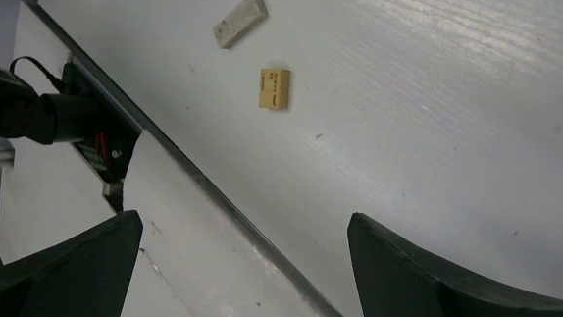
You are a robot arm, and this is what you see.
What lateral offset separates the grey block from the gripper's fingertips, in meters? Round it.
0.01 to the left
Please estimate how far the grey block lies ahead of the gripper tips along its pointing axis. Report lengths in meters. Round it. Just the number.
0.23
